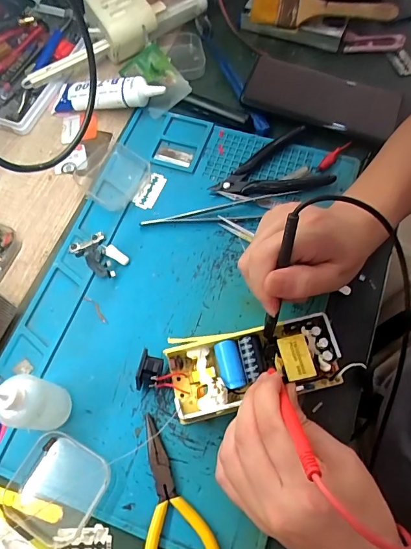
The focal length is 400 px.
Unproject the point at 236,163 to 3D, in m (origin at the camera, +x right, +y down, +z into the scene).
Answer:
(0.032, -0.116, 0.416)

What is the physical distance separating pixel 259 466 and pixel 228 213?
0.229m

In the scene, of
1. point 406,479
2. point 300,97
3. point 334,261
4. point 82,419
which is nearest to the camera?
point 334,261

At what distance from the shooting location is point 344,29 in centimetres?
45.4

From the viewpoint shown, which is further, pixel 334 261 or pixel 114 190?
pixel 114 190

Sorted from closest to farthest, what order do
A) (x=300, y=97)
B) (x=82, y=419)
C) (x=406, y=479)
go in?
1. (x=82, y=419)
2. (x=406, y=479)
3. (x=300, y=97)

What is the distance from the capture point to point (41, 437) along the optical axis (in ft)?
1.023

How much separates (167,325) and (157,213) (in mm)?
112

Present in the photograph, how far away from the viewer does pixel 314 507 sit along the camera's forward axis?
222 millimetres

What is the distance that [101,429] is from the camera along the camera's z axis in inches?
12.38

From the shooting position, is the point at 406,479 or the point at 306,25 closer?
the point at 406,479

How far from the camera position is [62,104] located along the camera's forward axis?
0.453m

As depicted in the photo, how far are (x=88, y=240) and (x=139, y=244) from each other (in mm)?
48

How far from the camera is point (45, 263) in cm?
38.2

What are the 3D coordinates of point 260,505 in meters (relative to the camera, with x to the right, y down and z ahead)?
(0.033, 0.140, 0.243)

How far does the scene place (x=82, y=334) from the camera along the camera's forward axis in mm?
348

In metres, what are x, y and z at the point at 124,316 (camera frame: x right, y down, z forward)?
(-0.072, 0.037, 0.354)

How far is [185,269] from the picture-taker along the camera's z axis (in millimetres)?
369

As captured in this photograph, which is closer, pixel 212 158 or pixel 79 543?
pixel 79 543

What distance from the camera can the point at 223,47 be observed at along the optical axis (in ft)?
1.581

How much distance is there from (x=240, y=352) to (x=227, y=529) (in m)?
0.124

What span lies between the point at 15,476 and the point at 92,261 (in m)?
0.183

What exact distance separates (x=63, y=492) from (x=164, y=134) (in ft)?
1.135
